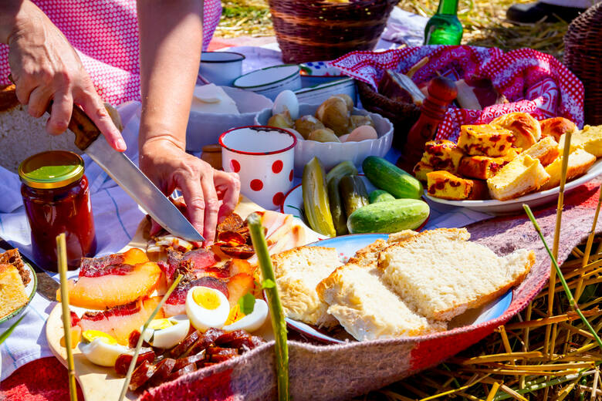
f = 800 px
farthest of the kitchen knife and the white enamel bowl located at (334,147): the white enamel bowl
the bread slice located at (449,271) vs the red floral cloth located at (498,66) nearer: the bread slice
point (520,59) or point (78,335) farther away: point (520,59)
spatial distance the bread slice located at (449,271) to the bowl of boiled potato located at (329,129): 36.1 centimeters
